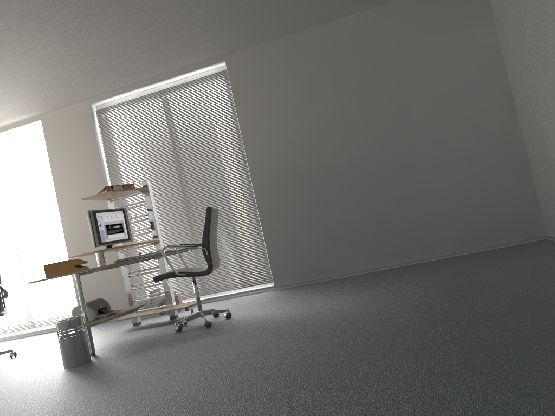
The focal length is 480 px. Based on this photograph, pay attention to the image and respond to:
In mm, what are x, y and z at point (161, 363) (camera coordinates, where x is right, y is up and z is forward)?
(-781, -1047, 3230)

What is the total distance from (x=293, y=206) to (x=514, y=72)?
2.79 m

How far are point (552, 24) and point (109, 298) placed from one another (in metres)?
5.81

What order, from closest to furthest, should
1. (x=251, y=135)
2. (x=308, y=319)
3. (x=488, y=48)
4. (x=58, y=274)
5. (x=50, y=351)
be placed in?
(x=308, y=319) < (x=58, y=274) < (x=50, y=351) < (x=488, y=48) < (x=251, y=135)

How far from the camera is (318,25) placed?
5731 mm

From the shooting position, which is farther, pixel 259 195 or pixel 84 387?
pixel 259 195

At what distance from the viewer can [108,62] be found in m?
5.46

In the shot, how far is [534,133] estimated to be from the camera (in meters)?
4.80

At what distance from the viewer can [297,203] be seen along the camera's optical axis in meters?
5.82

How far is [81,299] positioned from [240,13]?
10.5ft

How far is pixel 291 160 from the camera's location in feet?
19.1

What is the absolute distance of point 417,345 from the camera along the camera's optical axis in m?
2.38

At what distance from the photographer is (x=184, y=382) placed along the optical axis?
8.69 feet

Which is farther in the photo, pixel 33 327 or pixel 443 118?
pixel 33 327

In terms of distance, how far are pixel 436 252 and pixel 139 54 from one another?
4.04 metres

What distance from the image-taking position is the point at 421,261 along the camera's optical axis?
17.9 ft

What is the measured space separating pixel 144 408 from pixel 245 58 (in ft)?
15.1

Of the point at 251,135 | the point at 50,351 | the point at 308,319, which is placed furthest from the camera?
the point at 251,135

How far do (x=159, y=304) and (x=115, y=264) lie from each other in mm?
1934

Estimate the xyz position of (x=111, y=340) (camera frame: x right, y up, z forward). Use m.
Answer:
(-1.62, -1.30, 4.70)

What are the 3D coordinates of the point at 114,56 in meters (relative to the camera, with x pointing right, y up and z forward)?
(-1.82, 1.69, 5.35)

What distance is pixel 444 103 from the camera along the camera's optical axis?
5.40m

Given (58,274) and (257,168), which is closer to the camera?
(58,274)
